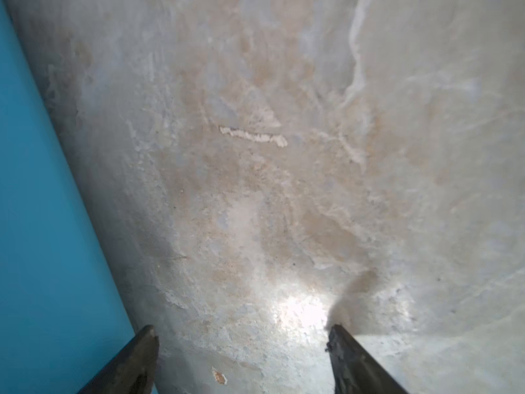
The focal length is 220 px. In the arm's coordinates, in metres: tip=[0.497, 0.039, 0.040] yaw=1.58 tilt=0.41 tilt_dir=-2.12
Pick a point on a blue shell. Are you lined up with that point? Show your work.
Blue shell: pixel (2, 204)
Where the gripper would land: (248, 309)
Gap right in the image ≈ -0.078 m
Gap up in the image ≈ 0.056 m
Image right, in the arm's axes = (cos(yaw), sin(yaw)) = (cos(1.58), sin(1.58)) = (-0.009, 1.000)
Image up, in the arm's axes = (-sin(yaw), cos(yaw)) = (-1.000, -0.009)
Move = gap right · image right + gap up · image up = -0.078 · (-0.009, 1.000) + 0.056 · (-1.000, -0.009) = (-0.055, -0.079) m
Target = tip + move = (0.497, 0.039) + (-0.055, -0.079) = (0.442, -0.040) m
Distance to move = √((-0.055)² + (-0.079)²) = 0.096 m
Lined up (within 0.02 m)? 0.096 ≥ 0.02, so no
